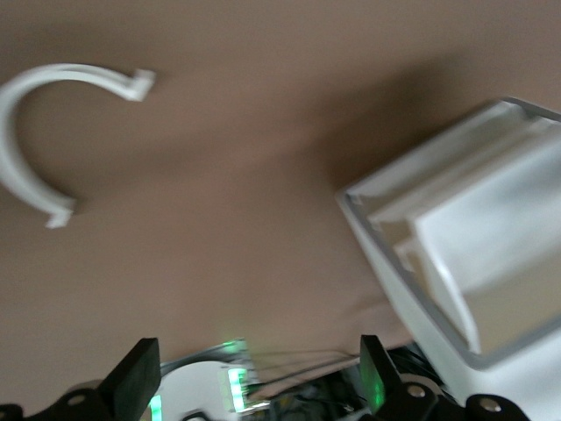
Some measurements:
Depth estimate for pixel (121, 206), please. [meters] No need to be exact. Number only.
0.40
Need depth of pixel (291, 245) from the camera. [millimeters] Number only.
525
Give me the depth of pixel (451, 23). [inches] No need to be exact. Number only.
15
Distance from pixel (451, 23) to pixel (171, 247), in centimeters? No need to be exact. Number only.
44
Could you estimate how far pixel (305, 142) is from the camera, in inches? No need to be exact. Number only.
17
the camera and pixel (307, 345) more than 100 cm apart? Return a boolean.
false
